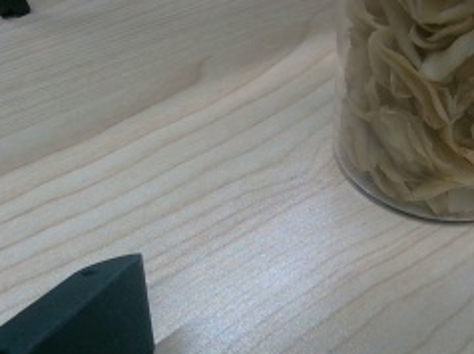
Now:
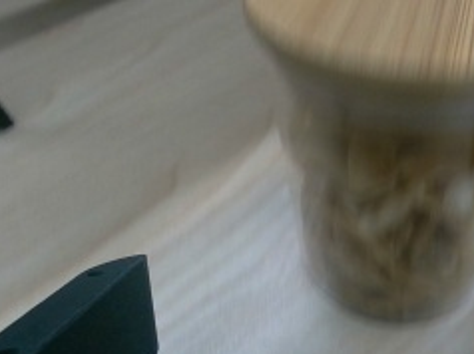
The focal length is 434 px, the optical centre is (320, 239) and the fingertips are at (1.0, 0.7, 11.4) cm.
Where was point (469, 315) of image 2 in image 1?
out of view
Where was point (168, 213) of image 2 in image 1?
[189, 101]
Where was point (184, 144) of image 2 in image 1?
[213, 42]
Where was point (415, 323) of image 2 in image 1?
[461, 225]
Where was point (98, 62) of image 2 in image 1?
out of view
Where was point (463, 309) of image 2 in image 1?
out of view
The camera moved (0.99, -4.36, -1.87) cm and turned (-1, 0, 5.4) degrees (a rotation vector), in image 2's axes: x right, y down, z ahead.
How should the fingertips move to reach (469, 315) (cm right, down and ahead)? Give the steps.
In image 1: out of view, so can't triangulate
Depth ≈ 16.7 cm
Right of the camera = (x - centre x) · depth / focal length = (469 - 320) · 16.7 / 434 = 5.7 cm
Down from the camera = (y - centre y) · depth / focal length = (315 - 239) · 16.7 / 434 = 2.9 cm
Offset = (right, down, depth) - fingertips = (5.7, 2.9, 16.7) - (1.0, 0.7, 11.4) = (4.7, 2.2, 5.3) cm
Is that point where the fingertips would close? no
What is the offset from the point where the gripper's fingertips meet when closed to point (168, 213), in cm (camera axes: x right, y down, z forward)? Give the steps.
In image 1: (189, 101)
Lens distortion: small
Without the rotation = (189, 101) rotated by (1, 0, -5.4) degrees = (175, 106)
Parallax in y = 106 - 213 = -107 px
Pixels from centre = 106 - 239 = -133 px
Depth = (focal length · move down - pixels from centre · move ahead) / parallax = (434 · (-4.36) - (-133) · (-1.87)) / (-107) = (-1892.24 - 248.71) / (-107) = -2140.95 / (-107) = 20.0 cm
Right of the camera = (x - centre x) · depth / focal length = (168 - 320) · 20.0 / 434 = -7.0 cm
Down from the camera = (y - centre y) · depth / focal length = (213 - 239) · 20.0 / 434 = -1.2 cm
Offset = (right, down, depth) - fingertips = (-7.0, -1.2, 20.0) - (1.0, 0.7, 11.4) = (-8.0, -1.9, 8.6) cm
Is that point where the fingertips would close? no
